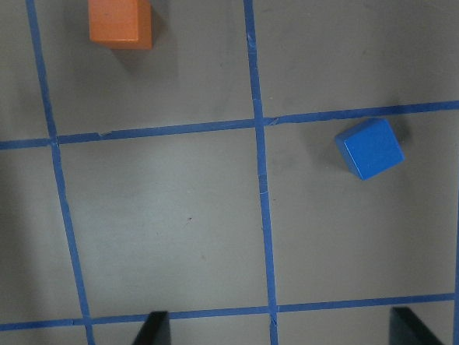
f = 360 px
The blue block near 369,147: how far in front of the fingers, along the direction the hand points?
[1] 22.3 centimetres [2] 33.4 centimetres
[1]
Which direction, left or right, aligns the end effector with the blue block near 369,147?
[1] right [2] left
[1]
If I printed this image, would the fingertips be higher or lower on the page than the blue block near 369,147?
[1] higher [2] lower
[2]
